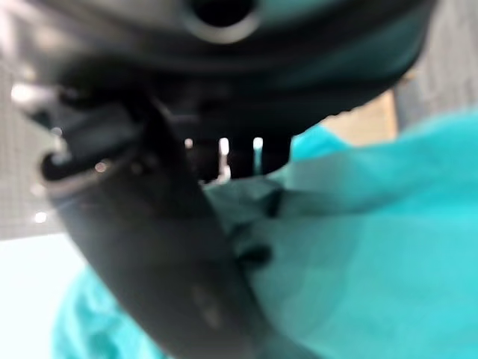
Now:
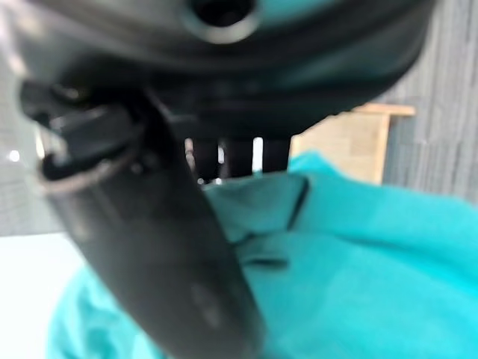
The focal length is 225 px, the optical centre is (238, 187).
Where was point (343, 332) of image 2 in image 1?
out of view
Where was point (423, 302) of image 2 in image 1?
out of view
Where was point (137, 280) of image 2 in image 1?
moved
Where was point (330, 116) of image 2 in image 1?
on the gripper
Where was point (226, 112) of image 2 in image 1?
on the gripper
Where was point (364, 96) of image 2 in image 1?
on the gripper
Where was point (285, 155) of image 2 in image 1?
on the gripper
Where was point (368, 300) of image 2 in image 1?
out of view
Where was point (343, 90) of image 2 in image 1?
on the gripper
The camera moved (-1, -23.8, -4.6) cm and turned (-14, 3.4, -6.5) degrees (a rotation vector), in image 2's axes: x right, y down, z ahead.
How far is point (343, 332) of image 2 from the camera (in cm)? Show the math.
Match in image 1: out of view, so can't triangulate
Depth ≈ 7.3 cm
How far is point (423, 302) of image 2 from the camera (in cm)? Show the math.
Match in image 1: out of view, so can't triangulate
Depth ≈ 7.4 cm
